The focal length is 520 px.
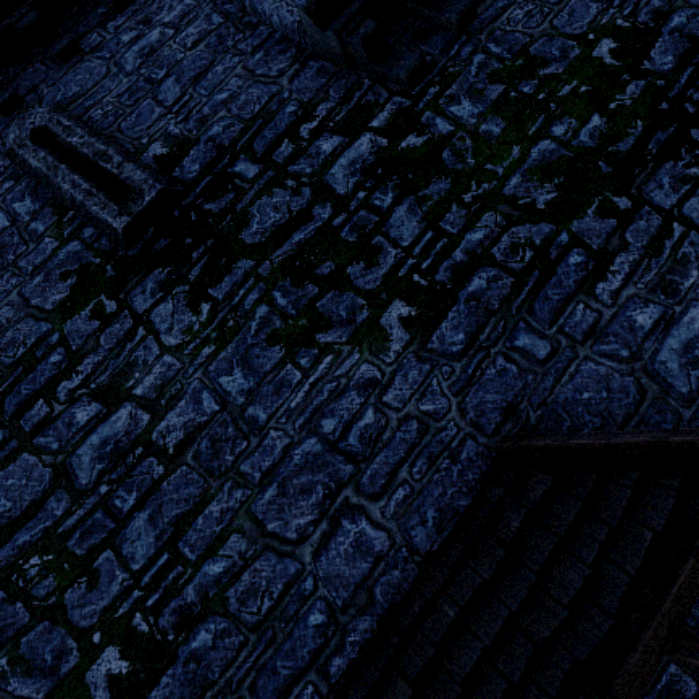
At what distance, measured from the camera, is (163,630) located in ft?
13.8

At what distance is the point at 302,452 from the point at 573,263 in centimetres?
279

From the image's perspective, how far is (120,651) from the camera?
4237 millimetres

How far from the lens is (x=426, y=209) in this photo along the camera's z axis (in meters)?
4.80

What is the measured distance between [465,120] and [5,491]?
5.51m

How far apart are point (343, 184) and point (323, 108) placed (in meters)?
1.07

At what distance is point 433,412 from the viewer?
415 centimetres

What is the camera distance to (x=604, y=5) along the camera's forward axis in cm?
504

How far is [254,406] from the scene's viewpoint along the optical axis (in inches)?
182

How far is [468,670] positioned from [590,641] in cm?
78

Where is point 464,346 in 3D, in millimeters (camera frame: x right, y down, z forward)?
(978, -31, 4255)

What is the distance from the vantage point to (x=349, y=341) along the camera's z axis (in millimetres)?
4566

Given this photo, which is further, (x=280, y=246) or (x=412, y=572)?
(x=280, y=246)

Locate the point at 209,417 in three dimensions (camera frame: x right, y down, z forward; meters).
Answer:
(-1.19, 0.58, 4.70)

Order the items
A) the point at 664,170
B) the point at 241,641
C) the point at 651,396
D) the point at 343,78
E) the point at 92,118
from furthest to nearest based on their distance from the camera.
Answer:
the point at 92,118, the point at 343,78, the point at 664,170, the point at 241,641, the point at 651,396

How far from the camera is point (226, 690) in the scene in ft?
12.9

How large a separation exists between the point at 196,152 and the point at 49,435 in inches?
127

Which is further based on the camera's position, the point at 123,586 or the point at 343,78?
the point at 343,78

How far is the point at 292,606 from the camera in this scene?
3977 mm

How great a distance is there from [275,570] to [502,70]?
5.16m

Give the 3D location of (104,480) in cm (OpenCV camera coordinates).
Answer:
(-208, 112, 478)

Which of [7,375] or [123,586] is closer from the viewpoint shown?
[123,586]

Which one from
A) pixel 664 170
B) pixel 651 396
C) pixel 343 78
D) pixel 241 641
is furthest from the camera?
pixel 343 78
